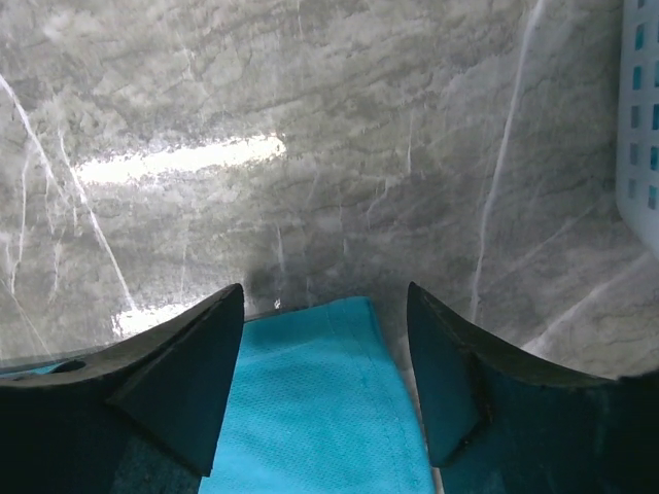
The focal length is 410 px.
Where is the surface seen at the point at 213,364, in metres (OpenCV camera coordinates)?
(-0.035, 0.034, 0.115)

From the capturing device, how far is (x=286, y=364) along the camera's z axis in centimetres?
16.4

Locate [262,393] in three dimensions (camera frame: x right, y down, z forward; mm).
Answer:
(-31, 62, 168)

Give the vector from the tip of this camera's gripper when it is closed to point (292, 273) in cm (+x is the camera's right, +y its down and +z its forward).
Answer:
(-1.2, -0.8, 0.6)

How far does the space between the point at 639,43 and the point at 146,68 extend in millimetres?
151

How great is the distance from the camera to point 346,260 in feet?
0.502

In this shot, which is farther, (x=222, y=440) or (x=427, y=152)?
(x=222, y=440)

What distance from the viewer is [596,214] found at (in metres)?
0.145

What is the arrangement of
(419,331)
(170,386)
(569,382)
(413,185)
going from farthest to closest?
1. (413,185)
2. (419,331)
3. (170,386)
4. (569,382)

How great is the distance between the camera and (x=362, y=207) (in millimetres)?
147

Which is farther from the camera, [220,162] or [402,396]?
[402,396]

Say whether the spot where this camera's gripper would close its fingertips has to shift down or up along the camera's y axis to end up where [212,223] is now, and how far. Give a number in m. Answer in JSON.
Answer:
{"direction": "up", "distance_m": 0.026}

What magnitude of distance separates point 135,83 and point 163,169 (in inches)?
1.18

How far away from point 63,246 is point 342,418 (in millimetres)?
131

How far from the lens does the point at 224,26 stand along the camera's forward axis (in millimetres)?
132

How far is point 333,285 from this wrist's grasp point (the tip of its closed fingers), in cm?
0.8

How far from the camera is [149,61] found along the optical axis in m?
0.136

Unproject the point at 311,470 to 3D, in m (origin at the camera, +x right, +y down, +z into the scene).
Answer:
(-0.012, 0.100, 0.179)

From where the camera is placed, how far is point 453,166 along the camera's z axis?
14.2 centimetres

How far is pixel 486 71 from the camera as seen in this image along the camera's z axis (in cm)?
13.3

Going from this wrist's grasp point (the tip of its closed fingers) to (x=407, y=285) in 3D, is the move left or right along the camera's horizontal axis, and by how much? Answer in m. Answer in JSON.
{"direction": "right", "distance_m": 0.032}

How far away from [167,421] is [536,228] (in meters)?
0.132

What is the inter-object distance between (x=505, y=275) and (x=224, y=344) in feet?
0.339

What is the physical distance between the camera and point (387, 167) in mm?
143

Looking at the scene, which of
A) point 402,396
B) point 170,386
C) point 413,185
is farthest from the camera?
point 402,396

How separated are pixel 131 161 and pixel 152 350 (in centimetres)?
8.8

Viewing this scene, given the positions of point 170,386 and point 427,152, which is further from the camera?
point 427,152
